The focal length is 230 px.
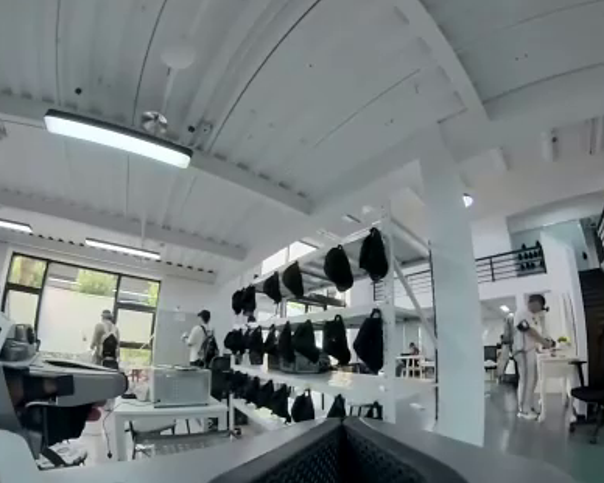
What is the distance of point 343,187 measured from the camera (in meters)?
2.34

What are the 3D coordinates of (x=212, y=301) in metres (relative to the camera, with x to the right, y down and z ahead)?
(-1.926, 1.196, 4.881)

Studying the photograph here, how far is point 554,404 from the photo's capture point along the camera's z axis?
5.055 ft

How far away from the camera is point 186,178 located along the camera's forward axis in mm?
2556

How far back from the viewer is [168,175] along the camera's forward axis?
250.4 centimetres

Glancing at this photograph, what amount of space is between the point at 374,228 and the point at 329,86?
109.4 centimetres

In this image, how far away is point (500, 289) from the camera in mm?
4875

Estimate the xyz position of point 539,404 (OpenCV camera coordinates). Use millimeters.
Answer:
(2965, 1900, 1554)

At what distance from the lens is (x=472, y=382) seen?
906 mm

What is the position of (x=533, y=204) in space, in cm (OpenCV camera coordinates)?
(606.2, -140.5, 468.5)

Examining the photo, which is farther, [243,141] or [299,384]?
[243,141]

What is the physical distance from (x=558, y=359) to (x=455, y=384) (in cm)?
201.2

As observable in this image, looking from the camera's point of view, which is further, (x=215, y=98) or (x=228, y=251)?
(x=228, y=251)

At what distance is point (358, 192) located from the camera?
2161 millimetres

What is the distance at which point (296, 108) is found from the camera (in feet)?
5.74

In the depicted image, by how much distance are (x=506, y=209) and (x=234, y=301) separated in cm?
717.6

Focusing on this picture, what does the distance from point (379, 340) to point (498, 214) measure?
7.01m

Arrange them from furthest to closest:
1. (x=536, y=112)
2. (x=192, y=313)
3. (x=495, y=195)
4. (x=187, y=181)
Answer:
(x=495, y=195)
(x=192, y=313)
(x=187, y=181)
(x=536, y=112)

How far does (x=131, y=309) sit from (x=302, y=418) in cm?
486.2

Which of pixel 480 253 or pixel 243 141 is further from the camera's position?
pixel 480 253

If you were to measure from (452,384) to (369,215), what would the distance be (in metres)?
5.61

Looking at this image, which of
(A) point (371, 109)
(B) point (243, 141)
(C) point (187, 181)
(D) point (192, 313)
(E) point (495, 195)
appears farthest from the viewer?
(E) point (495, 195)

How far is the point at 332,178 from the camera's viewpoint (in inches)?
95.68
